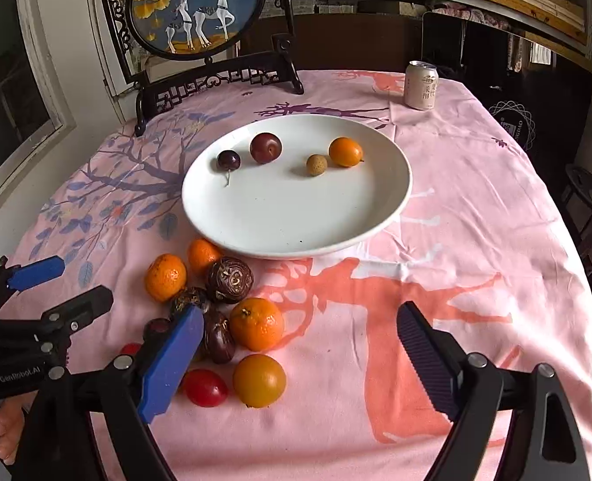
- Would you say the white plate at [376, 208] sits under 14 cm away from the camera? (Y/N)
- N
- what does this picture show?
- it shows robot grippers over a pink-covered table with assorted small fruits, some on a white plate and some piled on the cloth.
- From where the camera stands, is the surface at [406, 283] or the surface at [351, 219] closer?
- the surface at [406, 283]
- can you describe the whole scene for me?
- a table with a pink patterned cloth has a big white plate holding a few small round fruits, with a pile of more fruit in front of it. a can and a dark ornate stand holding a picture of white animals sit toward the back. black gripper parts with blue pads reach in from the left and bottom edges.
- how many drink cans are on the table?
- there's one can on the table.
